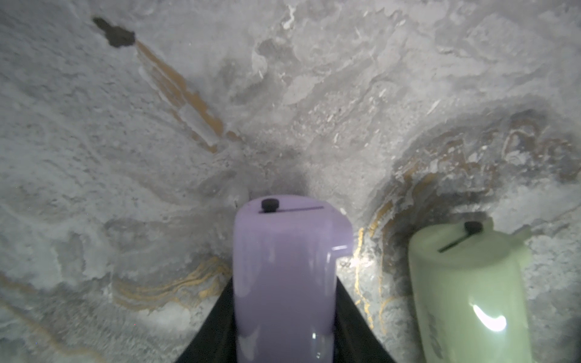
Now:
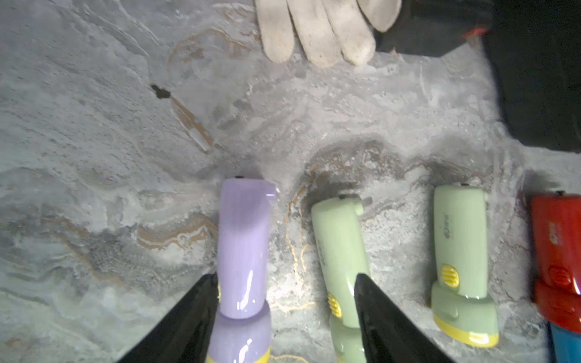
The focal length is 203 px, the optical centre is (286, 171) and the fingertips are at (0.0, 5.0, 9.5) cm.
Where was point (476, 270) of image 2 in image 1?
out of view
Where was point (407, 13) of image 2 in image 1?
out of view
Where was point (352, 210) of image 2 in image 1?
[517, 269]
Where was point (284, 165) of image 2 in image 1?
[356, 166]
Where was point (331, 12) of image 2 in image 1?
out of view
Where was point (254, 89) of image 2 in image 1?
[299, 15]
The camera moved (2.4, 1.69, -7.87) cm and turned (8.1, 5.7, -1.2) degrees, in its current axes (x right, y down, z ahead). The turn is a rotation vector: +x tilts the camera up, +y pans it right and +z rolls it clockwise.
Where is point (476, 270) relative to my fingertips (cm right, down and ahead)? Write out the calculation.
Match in image 1: out of view, so can't triangulate
Depth ≈ 17.4 cm
Right of the camera ≈ 16.3 cm
Down from the camera ≈ 8.0 cm
From the fingertips = (right, down, depth) - fingertips = (16.3, 8.0, 17.4) - (0.0, 5.0, 9.5) = (16.3, 3.0, 7.9) cm
Between the fingers? no
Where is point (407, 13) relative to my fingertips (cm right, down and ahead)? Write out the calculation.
Match in image 1: out of view, so can't triangulate
Depth ≈ 14.9 cm
Right of the camera ≈ 8.9 cm
Down from the camera ≈ -10.9 cm
From the fingertips = (right, down, depth) - fingertips = (8.9, -10.9, 14.9) - (0.0, 5.0, 9.5) = (8.9, -15.9, 5.4) cm
Between the fingers? no
